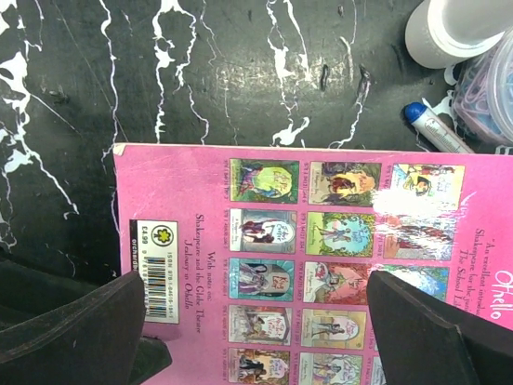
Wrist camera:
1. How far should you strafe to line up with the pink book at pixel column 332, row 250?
right 3.5 cm
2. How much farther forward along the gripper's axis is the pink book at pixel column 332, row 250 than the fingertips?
about 3.2 cm
